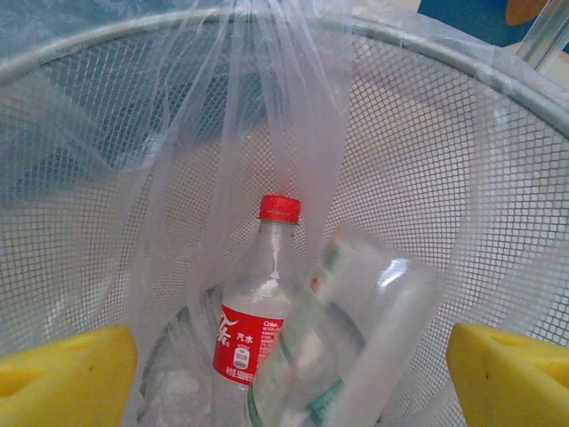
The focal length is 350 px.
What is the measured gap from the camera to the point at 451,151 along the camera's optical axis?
0.18m

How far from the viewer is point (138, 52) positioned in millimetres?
159

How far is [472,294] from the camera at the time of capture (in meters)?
0.19

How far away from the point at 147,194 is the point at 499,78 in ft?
0.63

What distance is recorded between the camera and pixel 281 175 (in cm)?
24.3

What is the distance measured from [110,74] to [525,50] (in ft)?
1.89

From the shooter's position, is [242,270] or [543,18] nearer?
[242,270]

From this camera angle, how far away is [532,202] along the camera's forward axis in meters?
0.15

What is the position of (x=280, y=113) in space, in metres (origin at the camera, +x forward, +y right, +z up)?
(0.205, -0.003, 0.058)

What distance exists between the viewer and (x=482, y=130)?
16.2 cm

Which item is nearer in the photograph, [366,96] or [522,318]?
[522,318]

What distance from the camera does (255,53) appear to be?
180mm

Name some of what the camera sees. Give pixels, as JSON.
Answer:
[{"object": "blurred clear bottle", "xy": [365, 338]}]

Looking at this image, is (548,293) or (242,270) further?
(242,270)

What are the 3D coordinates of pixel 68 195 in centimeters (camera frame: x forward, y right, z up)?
(16.6, -10.4, 0.9)

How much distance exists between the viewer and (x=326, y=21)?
16.8 centimetres

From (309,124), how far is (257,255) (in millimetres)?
97

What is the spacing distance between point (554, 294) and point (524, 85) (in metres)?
0.09
